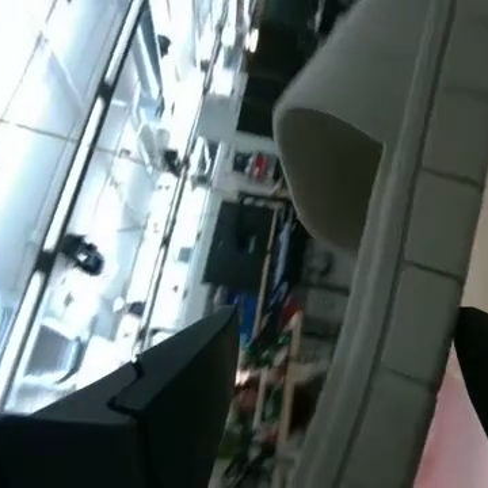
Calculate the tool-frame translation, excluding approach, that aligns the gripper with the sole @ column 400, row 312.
0.9 centimetres to the right, then 1.1 centimetres up

